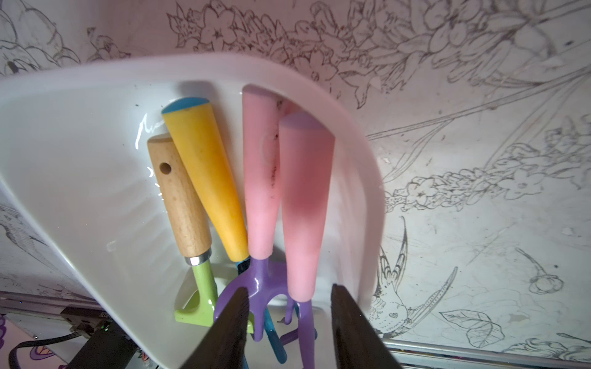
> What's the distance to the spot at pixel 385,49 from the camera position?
about 100 mm
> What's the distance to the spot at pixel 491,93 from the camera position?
about 101 mm
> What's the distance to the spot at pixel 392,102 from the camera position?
about 110 mm
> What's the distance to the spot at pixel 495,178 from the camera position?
about 120 mm
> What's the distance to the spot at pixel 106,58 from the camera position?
about 124 mm
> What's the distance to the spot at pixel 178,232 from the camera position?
about 142 mm
